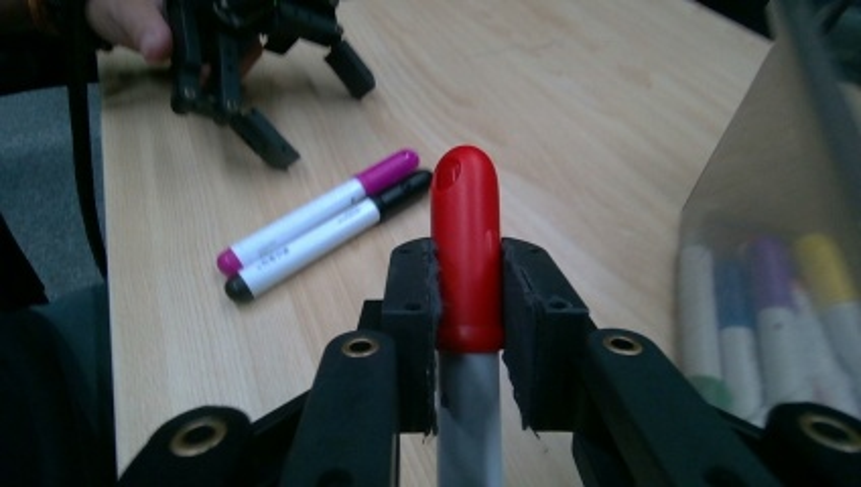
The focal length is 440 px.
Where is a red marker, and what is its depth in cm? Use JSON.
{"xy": [464, 187], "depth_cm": 11.7}
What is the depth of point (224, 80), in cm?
25.2
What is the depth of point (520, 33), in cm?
42.8
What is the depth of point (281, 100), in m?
0.337
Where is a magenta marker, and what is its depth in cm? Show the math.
Position in the image: (366, 185)
Opposite edges: (220, 267), (416, 155)
Apparent span = √((416 − 220)² + (267 − 155)²) = 226 px
Actual span ≈ 13.1 cm
Depth = focal length × actual span / apparent span = 440 × 13.1 / 226 = 25.5 cm
